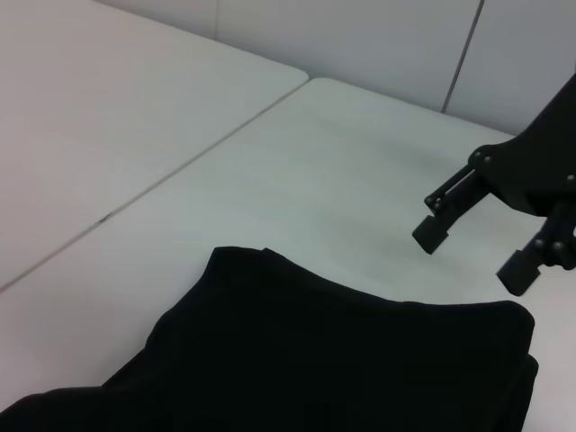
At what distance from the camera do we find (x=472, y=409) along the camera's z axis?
1.171ft

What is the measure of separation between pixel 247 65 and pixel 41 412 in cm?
61.6

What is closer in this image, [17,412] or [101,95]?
[17,412]

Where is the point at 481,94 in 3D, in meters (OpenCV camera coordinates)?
(0.279, -0.173, 0.772)

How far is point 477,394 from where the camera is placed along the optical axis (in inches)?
14.43

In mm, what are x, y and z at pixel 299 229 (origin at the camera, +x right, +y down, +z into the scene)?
(16, 9, 503)

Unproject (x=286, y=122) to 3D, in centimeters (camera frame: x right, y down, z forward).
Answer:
(0.6, -11.9, 67.9)

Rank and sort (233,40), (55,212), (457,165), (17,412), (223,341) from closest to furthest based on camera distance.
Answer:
1. (17,412)
2. (223,341)
3. (55,212)
4. (457,165)
5. (233,40)

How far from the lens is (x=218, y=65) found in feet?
2.609

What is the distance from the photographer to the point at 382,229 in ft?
1.718

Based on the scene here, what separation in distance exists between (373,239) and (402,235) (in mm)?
33

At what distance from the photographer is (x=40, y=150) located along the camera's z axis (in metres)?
0.541

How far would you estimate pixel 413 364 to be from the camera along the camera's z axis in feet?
1.257

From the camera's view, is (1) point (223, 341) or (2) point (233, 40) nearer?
(1) point (223, 341)

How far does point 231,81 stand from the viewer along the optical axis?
2.485 feet

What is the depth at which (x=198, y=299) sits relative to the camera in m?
0.404

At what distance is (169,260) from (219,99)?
32.5cm

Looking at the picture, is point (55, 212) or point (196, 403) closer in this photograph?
point (196, 403)

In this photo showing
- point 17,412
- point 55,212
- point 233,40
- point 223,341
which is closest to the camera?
point 17,412

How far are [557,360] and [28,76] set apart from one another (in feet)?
2.087

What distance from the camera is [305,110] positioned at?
71.8cm

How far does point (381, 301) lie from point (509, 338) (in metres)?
0.096

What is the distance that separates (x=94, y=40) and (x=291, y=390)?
0.639 meters
